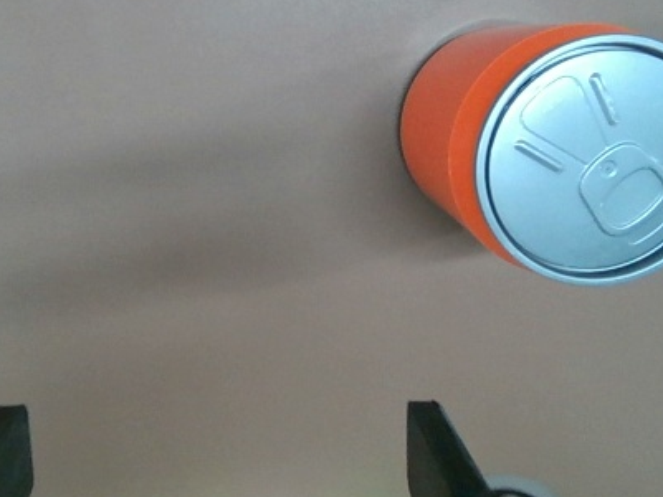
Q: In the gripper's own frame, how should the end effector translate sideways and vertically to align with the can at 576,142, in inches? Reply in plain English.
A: The sideways and vertical offset from the gripper's axis to the can at 576,142 is 8.4 in right and 2.1 in up.
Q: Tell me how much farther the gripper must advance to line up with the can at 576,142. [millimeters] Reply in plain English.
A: Along the tool axis, the can at 576,142 sits beyond the tool tip by 250 mm.
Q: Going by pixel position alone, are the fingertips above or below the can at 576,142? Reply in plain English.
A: The fingertips appear below the can at 576,142 in the picture.
